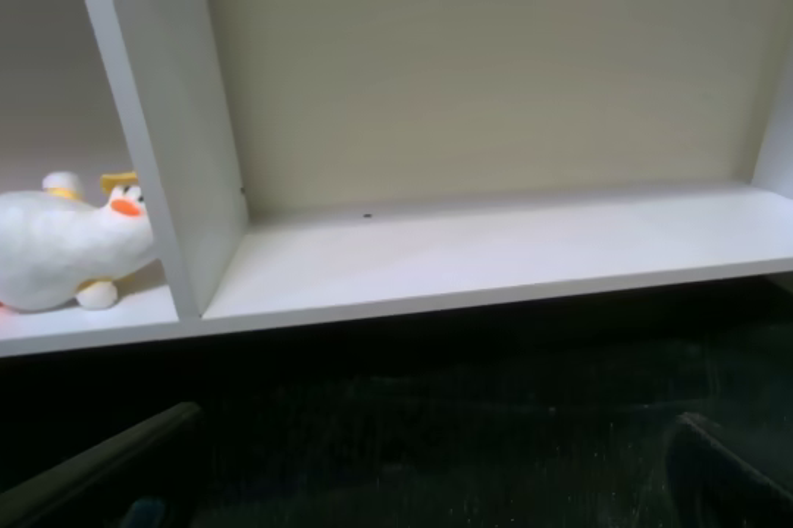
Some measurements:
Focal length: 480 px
Q1. Checking: how far is the white duck plush from my camera right now? (in meters) A rough figure will do.
A1. 0.28 metres

Q2. In the left-right direction, how far is the white duck plush from the fingers? (in meters) A rough figure will do.
A2. 0.23 metres to the left

